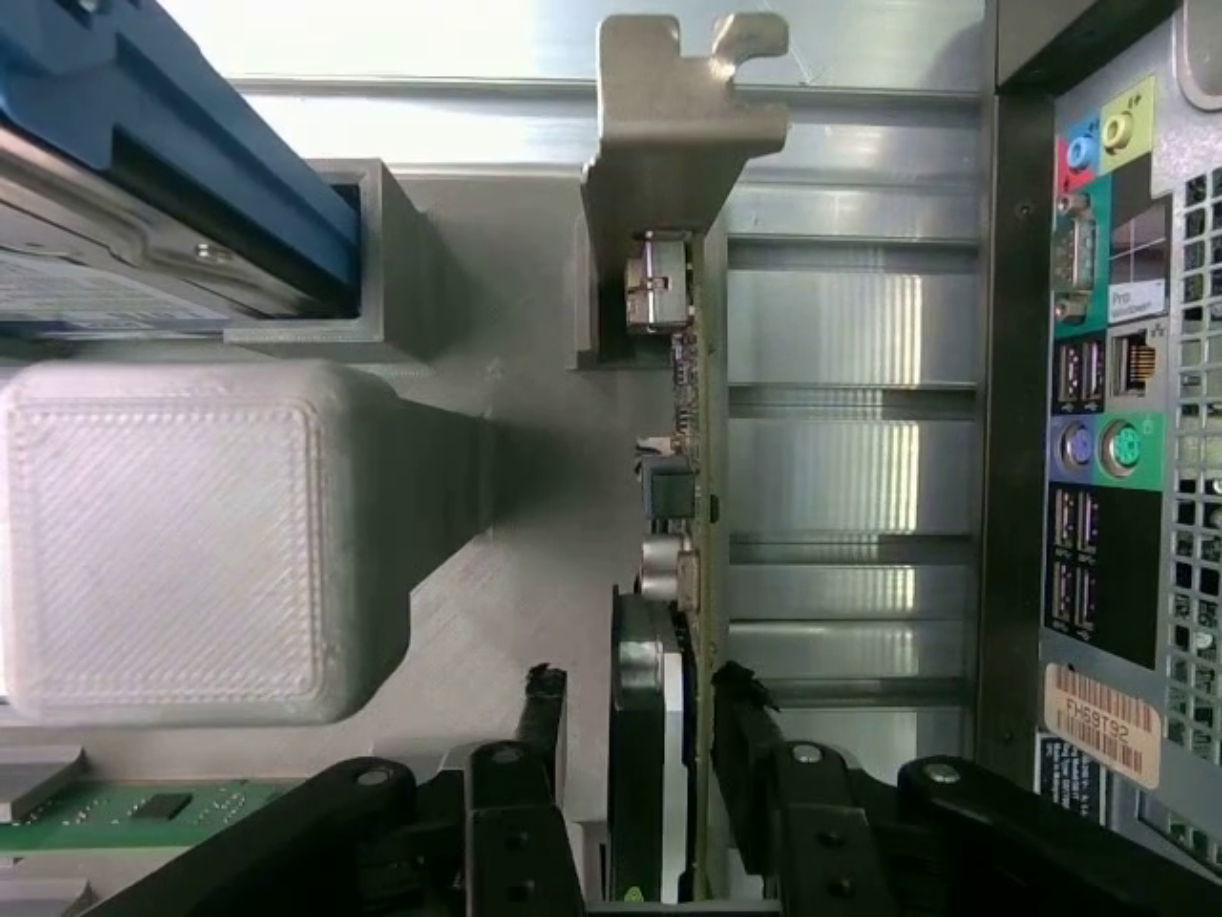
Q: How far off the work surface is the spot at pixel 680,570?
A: It's 0.08m up.
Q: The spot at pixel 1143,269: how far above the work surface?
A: It's 0.05m up.
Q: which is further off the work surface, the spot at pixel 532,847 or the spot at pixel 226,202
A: The spot at pixel 532,847 is higher.
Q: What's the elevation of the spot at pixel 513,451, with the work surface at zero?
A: It's 0.00m up.
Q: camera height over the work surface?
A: It's 0.20m up.
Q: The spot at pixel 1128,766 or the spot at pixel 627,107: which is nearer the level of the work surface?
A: It's the spot at pixel 1128,766.
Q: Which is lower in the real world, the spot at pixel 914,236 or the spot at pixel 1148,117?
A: The spot at pixel 914,236 is lower.
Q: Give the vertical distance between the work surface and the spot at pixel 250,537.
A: Its height is 0.14m.
